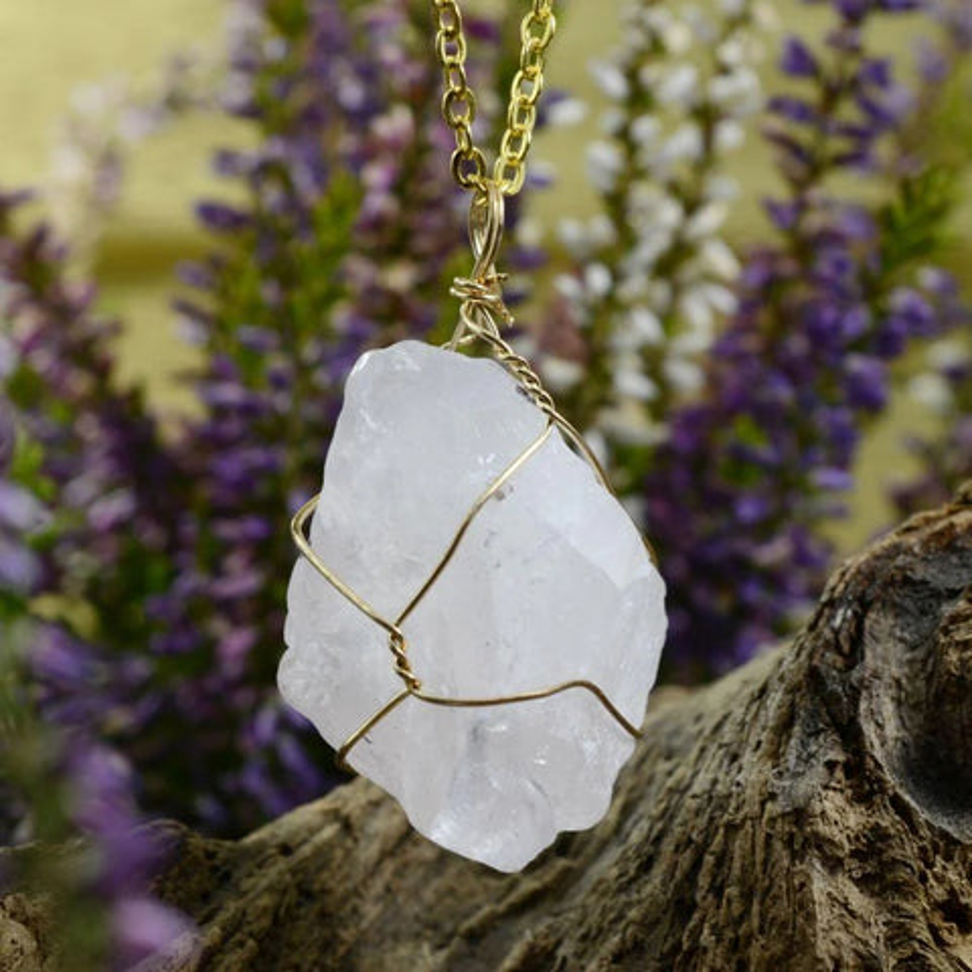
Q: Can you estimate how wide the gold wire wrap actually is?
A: 22 mm
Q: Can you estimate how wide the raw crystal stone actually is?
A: 23 mm
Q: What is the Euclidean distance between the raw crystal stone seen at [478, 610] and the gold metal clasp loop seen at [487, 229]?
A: 28 mm
